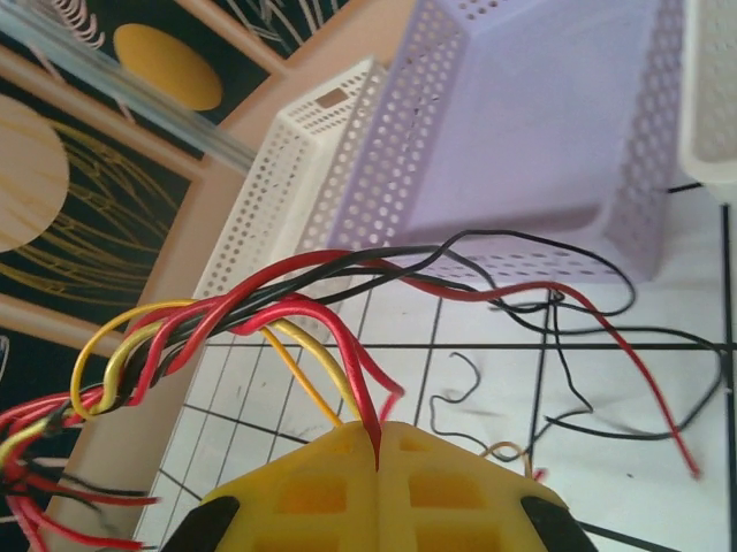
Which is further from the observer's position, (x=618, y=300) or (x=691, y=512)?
(x=618, y=300)

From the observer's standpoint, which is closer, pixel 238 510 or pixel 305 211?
pixel 238 510

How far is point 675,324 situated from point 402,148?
295mm

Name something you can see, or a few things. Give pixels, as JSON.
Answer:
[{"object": "red cable", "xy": [346, 345]}]

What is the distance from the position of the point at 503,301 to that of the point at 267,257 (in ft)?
1.452

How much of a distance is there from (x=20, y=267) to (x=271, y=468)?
2.598 ft

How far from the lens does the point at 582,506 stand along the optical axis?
0.802 ft

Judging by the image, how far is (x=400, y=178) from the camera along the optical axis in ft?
1.493

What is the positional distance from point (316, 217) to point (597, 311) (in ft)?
0.926

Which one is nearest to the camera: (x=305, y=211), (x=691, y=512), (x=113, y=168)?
(x=691, y=512)

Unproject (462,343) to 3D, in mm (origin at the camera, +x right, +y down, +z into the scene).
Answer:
(73, 48, 353)

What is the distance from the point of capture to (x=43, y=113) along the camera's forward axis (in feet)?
2.363

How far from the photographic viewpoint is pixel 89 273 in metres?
0.734

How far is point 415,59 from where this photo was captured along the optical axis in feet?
1.535

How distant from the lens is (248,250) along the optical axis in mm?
679

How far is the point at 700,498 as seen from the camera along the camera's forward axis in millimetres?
209

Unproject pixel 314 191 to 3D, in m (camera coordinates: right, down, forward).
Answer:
(-0.078, -0.132, 0.671)

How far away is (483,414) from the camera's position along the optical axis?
314 millimetres
